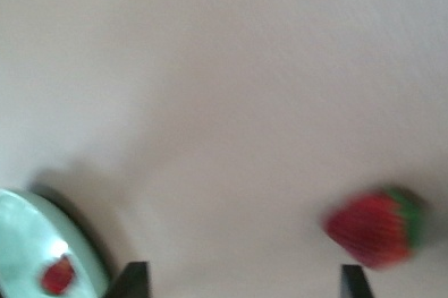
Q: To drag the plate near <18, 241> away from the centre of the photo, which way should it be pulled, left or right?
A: left
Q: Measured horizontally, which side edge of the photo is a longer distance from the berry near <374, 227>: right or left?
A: left
